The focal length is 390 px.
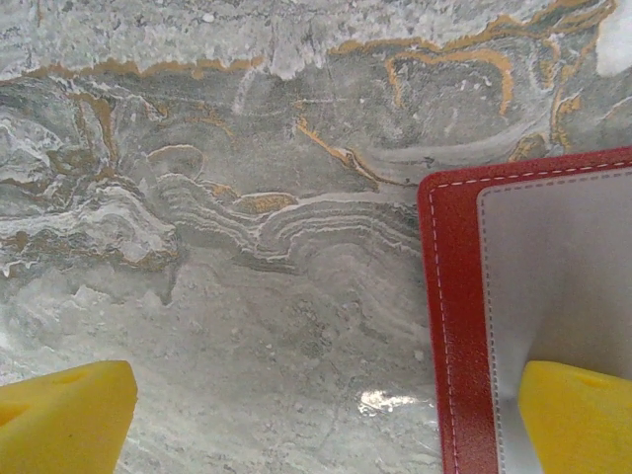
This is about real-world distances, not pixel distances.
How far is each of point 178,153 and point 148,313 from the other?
0.048 m

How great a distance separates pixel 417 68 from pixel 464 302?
57 millimetres

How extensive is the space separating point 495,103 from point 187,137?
7.8 cm

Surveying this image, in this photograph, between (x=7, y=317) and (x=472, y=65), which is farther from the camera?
(x=7, y=317)

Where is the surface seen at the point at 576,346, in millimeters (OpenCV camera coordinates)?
(60, 26, 90)

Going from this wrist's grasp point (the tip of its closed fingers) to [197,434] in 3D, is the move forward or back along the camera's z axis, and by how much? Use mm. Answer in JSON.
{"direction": "forward", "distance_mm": 26}

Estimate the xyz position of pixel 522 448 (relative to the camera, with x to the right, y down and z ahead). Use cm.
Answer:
(5.3, 5.5, 10.0)

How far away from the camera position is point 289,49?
96 millimetres

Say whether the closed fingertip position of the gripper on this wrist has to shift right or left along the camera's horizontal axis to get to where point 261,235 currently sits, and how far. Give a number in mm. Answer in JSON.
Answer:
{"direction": "left", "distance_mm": 17}

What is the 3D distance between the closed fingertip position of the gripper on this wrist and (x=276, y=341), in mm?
22

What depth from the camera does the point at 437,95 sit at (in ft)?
0.301

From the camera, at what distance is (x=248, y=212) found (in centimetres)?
10.5

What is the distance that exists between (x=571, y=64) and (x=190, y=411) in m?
0.137

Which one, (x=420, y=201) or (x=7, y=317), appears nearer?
(x=420, y=201)

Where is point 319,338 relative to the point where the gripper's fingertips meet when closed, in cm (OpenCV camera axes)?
(-0.2, -0.7, 1.4)

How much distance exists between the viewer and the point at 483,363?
95mm

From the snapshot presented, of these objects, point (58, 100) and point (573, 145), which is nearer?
point (573, 145)

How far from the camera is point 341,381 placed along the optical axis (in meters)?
0.107

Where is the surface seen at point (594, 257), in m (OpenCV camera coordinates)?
(0.063, 0.005, 0.088)

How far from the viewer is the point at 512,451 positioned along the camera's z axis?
0.101 meters

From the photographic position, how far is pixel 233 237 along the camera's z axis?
0.349 ft

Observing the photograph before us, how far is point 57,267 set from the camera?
118mm

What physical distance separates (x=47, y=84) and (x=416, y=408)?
13.8 cm

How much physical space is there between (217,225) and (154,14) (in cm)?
5.8

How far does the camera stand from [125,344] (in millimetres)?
118
